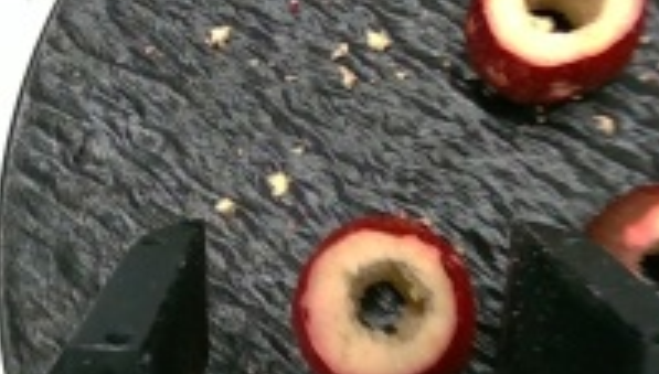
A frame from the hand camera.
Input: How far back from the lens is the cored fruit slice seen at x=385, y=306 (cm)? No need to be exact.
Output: 12
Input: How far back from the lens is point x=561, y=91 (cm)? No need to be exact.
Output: 13
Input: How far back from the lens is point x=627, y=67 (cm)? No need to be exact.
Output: 14
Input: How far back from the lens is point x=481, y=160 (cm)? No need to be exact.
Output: 14
